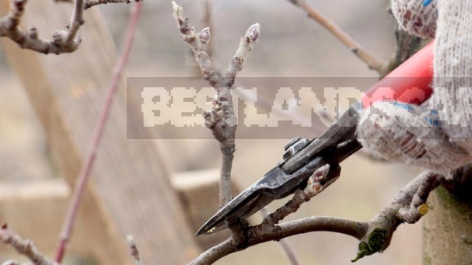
> How long is the metal shear blade at (293, 171) in reality (centimeters)? Say it as you would aloud.
Seven centimetres
> Give the true size of the thin twig at (223, 90) along its longest axis. Answer in centimeters. Say it as you would aloud.
Seven centimetres
> Depth of the thin twig at (223, 90) from the viewer (centimeters)? Say it as you would aloud.
Forty-two centimetres
